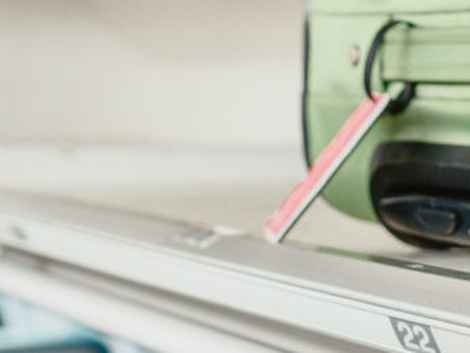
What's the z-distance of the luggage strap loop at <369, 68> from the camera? Close to 5.1 feet.
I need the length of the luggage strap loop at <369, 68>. Maybe 0.2 feet.
